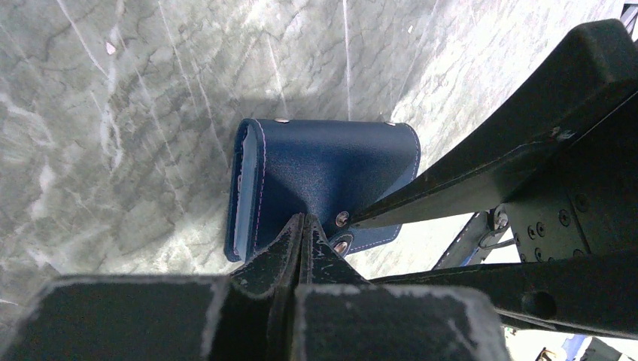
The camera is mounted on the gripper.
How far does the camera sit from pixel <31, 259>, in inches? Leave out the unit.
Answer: 4.3
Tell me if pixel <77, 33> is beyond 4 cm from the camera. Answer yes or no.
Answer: Yes
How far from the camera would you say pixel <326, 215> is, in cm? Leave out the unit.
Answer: 15.9
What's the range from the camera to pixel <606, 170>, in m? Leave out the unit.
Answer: 0.099
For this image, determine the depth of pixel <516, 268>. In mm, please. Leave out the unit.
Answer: 103
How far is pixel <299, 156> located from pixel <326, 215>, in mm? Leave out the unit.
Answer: 37
